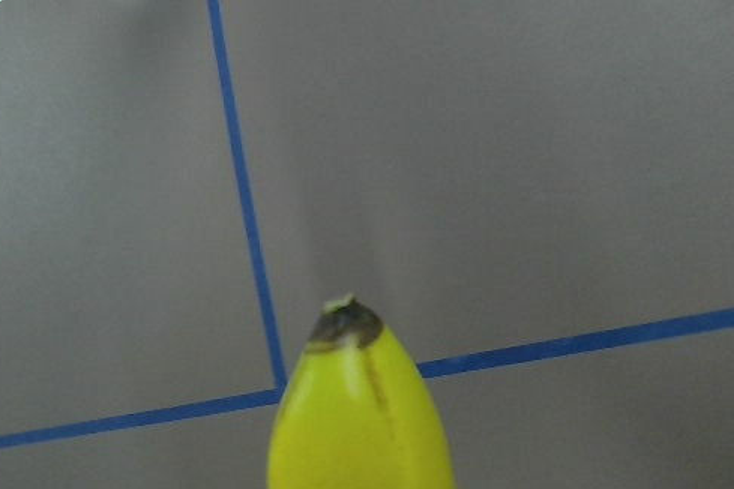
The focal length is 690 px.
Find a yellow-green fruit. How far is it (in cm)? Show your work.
Location: (359, 465)
Edge pixels: (275, 424), (440, 424)
Apparent size = 440 - 275 = 165 px
Real size: about 3.2 cm
Distance from the camera = focal length * real size / apparent size = 690 * 3.2 / 165 = 13.4 cm
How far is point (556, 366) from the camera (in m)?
0.407
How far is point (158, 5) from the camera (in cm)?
57.9
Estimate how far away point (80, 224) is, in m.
0.580
